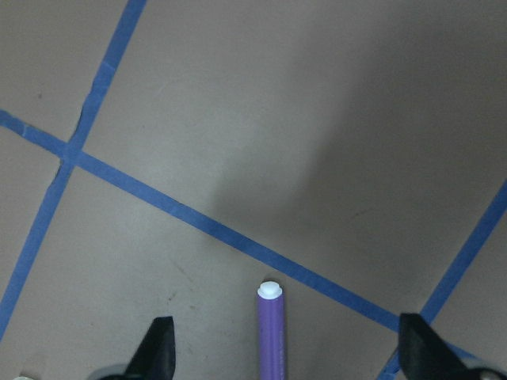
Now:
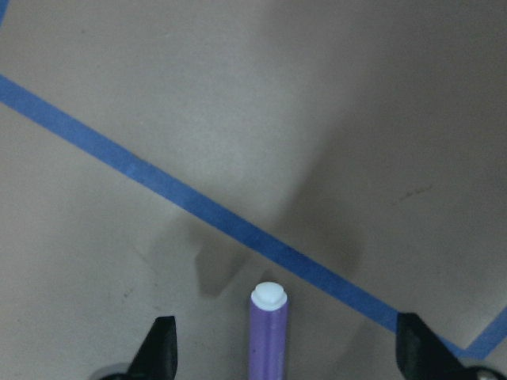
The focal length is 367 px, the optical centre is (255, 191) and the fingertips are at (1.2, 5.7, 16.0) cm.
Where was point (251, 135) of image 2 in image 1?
[250, 183]
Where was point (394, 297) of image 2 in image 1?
[356, 286]
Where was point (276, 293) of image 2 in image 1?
[274, 288]
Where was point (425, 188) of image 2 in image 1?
[366, 209]
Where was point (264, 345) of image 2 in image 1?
[269, 326]
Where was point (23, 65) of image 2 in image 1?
[105, 148]
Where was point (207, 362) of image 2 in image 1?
[229, 346]
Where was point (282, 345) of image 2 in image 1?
[282, 325]
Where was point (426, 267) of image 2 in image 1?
[375, 264]
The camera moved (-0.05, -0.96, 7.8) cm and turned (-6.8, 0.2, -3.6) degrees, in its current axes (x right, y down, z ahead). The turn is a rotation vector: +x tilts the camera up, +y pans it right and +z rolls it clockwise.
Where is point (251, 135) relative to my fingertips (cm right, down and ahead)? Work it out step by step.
Same point in image 1: (250, 183)
Lens distortion: small
With the camera's turn undone = (250, 183) rotated by (6.8, -0.2, 3.6) degrees = (251, 139)
Parallax in y = 139 - 135 = 4 px, too small to triangulate
Depth by eye: about 14.3 cm
Right of the camera = (x - centre x) * depth / focal length = (251 - 255) * 14.3 / 367 = -0.2 cm
Down from the camera = (y - centre y) * depth / focal length = (135 - 191) * 14.3 / 367 = -2.2 cm
Offset = (right, down, depth) - fingertips = (-0.2, -2.2, 14.3) - (1.2, 5.7, 16.0) = (-1.4, -7.9, -1.7) cm
If I closed now, would that point be between the fingertips? no
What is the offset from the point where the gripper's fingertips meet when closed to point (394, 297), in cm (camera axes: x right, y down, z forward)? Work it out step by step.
Same point in image 1: (356, 286)
Lens distortion: small
With the camera's turn undone = (356, 286) rotated by (6.8, -0.2, 3.6) degrees = (348, 247)
Parallax in y = 247 - 297 = -50 px
Pixels from centre = 247 - 191 = 56 px
Depth = (focal length * move down - pixels from centre * move ahead) / parallax = (367 * (-0.96) - 56 * 7.8) / (-50) = (-352.32 - 436.8) / (-50) = -789.12 / (-50) = 15.8 cm
Right of the camera = (x - centre x) * depth / focal length = (394 - 255) * 15.8 / 367 = 6.0 cm
Down from the camera = (y - centre y) * depth / focal length = (297 - 191) * 15.8 / 367 = 4.6 cm
Offset = (right, down, depth) - fingertips = (6.0, 4.6, 15.8) - (1.2, 5.7, 16.0) = (4.8, -1.1, -0.2) cm
If I closed now, would that point be between the fingertips? maybe
